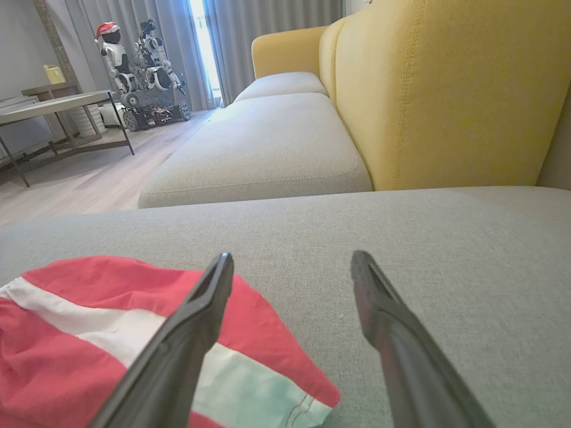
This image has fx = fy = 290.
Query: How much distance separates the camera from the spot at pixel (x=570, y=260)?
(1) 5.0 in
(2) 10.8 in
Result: 2
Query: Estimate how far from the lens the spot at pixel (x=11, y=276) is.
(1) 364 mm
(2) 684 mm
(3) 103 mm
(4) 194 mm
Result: 1
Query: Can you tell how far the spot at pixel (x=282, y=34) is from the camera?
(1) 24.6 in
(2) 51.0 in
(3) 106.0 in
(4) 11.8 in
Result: 3
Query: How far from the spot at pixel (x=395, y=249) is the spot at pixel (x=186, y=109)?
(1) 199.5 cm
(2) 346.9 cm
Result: 2
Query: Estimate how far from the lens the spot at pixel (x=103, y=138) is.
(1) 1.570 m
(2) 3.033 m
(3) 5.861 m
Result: 2
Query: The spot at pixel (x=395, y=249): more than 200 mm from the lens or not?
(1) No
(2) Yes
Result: 2
